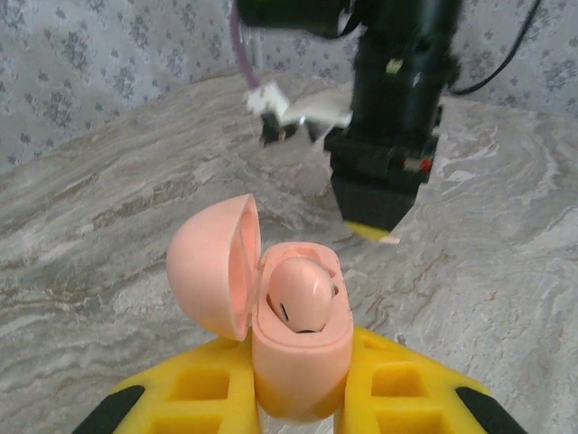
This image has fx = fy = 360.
How far off is the pink charging case located at (302, 348) from whoever took this picture (meters)? Use a full sentence. Seen from the camera, the pink charging case located at (302, 348) lies at a depth of 0.061 meters.
What is the direct line distance between the pink charging case located at (302, 348) and the surface at (467, 206) (meters)? Use a full sentence. The estimated distance from the surface at (467, 206) to the pink charging case located at (302, 348) is 0.346 meters.
Find the real distance, not the image one, between the surface at (219, 408) and the surface at (269, 207). (Unit: meters) Use a full sentence. The straight-line distance between the surface at (219, 408) and the surface at (269, 207) is 0.314 meters.
Checking: how far is the surface at (467, 206) from my camera right now (meters)? Use a full sentence. The depth of the surface at (467, 206) is 0.358 meters.
Quick one: the surface at (142, 235) nearer the lens than the surface at (463, 166)? Write 1 for yes and 0 for no. 1
In terms of distance from the camera, does the surface at (219, 408) exceed the surface at (316, 22)? Write 1 for yes and 0 for no. 0
How far is the surface at (269, 207) from where the picture was taken (meters)? Use a full sentence. The surface at (269, 207) appears at a camera distance of 0.368 meters.
What distance is the surface at (23, 130) from the camera at (meters)? Use a full sentence. The image puts the surface at (23, 130) at a depth of 0.473 meters.
